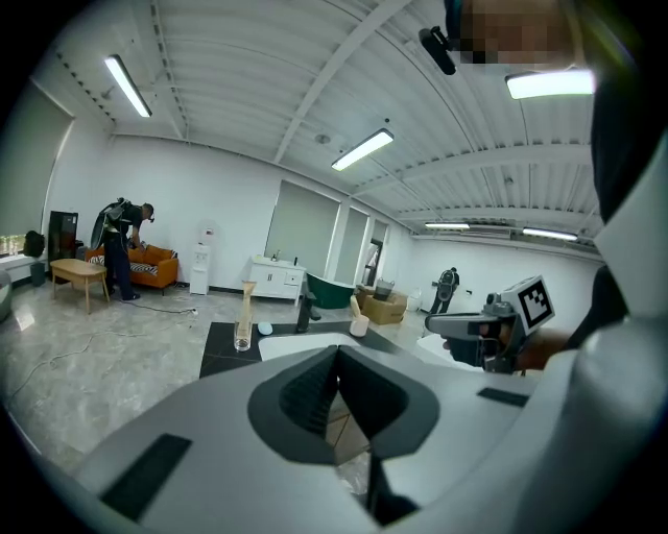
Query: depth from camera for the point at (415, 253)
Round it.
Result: It's roughly 513 centimetres from the lens.
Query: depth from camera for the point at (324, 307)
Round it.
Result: It's roughly 331 centimetres from the lens.
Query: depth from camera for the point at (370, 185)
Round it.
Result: It's roughly 311 centimetres from the lens.
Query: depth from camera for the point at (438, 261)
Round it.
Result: It's roughly 444 centimetres from the lens.
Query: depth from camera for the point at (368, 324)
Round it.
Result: It's roughly 293 centimetres from the lens.
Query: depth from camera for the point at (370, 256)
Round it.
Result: It's roughly 469 centimetres from the lens.
